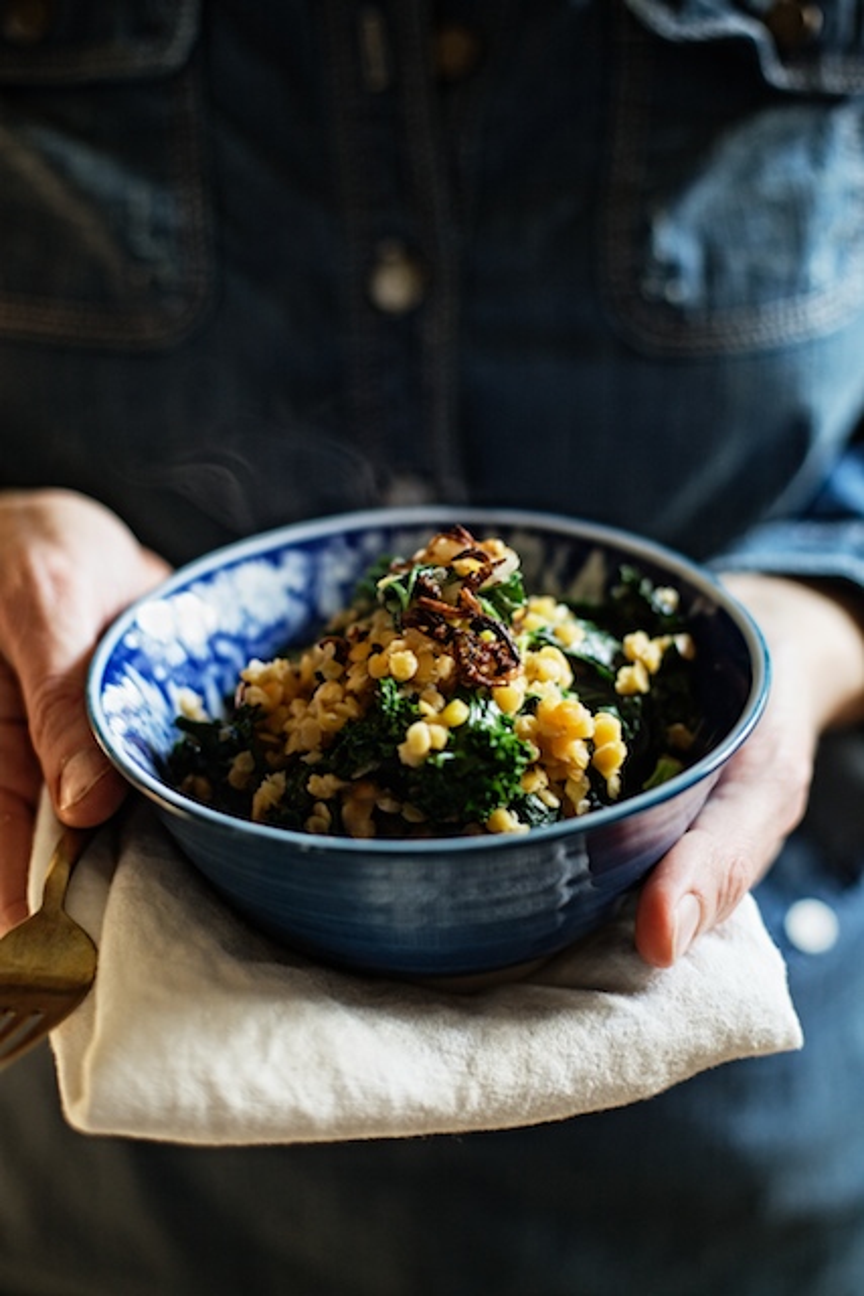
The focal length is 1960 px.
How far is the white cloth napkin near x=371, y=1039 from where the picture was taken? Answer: 47.2 cm
